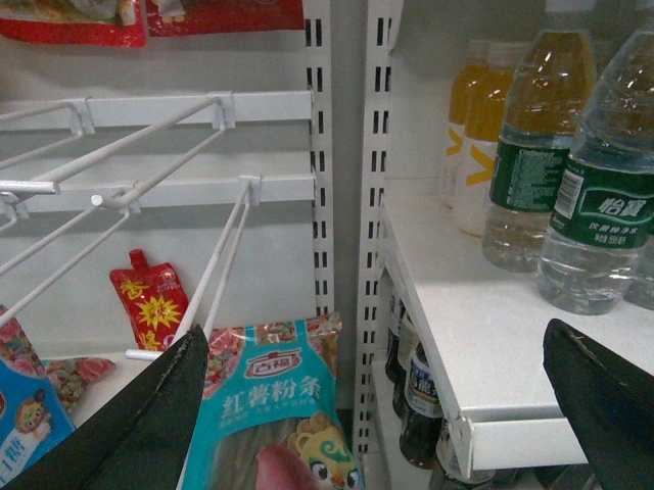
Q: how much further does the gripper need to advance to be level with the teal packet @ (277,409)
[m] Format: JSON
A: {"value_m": 0.241}
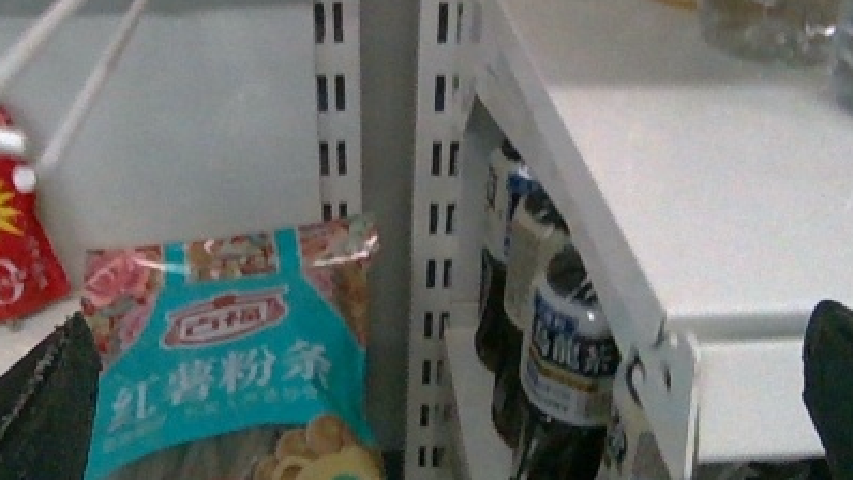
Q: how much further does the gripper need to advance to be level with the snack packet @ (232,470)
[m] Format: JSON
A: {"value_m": 0.200}
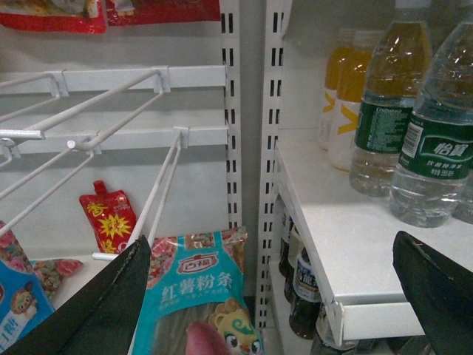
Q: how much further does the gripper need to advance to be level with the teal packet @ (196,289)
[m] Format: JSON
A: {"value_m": 0.257}
